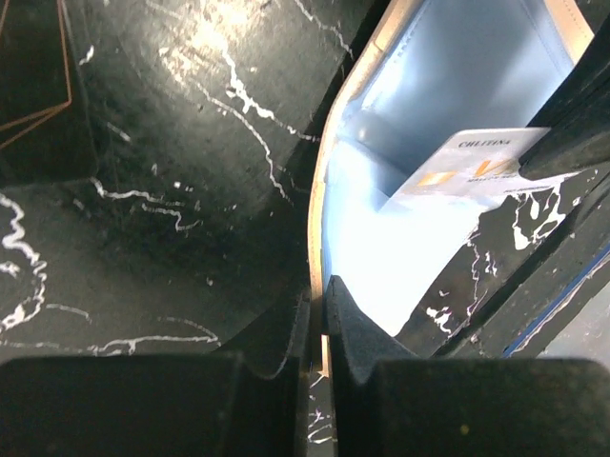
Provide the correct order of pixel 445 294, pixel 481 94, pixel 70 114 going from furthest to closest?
pixel 445 294, pixel 481 94, pixel 70 114

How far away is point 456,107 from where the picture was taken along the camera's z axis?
14.3 cm

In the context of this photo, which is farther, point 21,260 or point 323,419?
point 323,419

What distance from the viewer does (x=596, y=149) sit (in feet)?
0.366

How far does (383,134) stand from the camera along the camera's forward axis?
0.136 m

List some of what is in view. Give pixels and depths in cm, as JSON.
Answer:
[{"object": "pale card", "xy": [476, 161], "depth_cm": 12.7}]

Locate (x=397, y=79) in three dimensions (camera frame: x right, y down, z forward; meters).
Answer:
(0.029, -0.047, 0.128)

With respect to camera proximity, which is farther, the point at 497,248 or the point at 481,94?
the point at 497,248

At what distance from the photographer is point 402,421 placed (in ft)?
0.099

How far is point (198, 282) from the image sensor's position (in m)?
0.136

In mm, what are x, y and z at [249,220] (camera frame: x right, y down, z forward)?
(-18, -3, 133)

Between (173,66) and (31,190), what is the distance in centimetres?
4.5

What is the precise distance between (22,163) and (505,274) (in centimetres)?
24.2

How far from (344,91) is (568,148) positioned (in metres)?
0.064

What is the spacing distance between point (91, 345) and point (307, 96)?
10.0 cm

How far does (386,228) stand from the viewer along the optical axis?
156mm

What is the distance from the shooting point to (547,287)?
0.947 feet

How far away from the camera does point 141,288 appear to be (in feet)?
0.417
